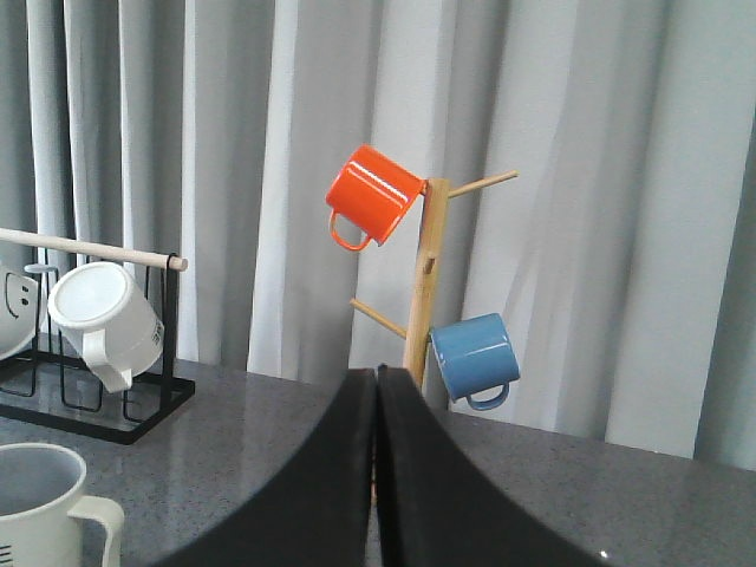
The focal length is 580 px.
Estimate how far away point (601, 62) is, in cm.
60.8
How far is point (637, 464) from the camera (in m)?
0.638
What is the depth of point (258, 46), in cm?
72.3
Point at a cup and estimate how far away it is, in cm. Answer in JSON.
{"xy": [474, 351], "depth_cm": 53.0}
